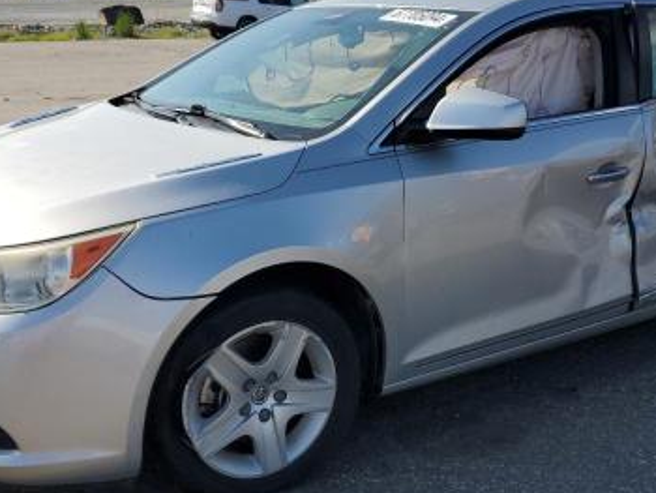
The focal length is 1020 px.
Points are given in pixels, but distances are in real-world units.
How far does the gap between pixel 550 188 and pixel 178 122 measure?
1.44 m

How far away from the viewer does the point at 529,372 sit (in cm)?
453

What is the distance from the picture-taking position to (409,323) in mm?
3569

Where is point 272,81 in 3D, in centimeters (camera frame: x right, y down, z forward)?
(-22, -66, 411)

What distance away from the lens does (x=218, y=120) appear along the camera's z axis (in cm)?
384

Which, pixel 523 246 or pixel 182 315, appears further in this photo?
pixel 523 246

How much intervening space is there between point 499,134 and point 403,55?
56 centimetres

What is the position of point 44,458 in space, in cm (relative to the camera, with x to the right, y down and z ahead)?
(-83, 62, 297)

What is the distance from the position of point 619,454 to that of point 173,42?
26622 millimetres

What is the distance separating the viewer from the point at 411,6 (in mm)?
4210

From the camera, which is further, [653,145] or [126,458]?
[653,145]

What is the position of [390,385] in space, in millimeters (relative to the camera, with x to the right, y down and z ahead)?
(226, 498, 3635)

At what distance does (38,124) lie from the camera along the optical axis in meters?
4.20

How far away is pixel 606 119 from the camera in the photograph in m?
4.11

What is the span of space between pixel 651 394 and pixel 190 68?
249 centimetres

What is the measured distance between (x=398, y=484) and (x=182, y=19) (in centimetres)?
4328

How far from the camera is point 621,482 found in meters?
3.53

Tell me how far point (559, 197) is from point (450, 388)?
0.98 meters

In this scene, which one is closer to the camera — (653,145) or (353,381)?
(353,381)

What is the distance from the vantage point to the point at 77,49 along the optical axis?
82.3 feet

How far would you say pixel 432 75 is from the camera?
145 inches
